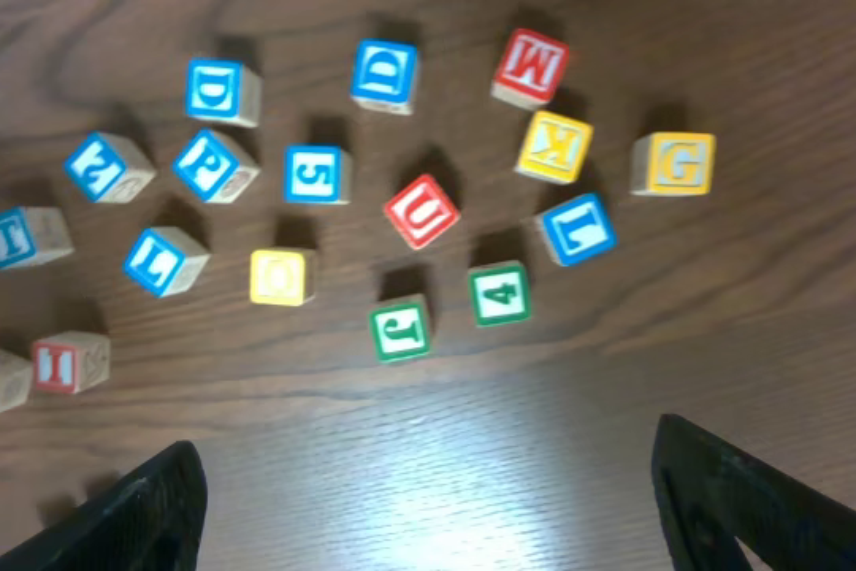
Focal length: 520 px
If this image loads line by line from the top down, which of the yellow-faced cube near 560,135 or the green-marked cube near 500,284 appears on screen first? The yellow-faced cube.
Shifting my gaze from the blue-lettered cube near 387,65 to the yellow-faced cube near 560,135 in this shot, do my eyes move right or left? Right.
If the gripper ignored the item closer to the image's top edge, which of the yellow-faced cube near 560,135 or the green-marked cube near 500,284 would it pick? The green-marked cube.
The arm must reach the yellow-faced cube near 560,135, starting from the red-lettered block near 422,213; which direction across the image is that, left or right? Right.
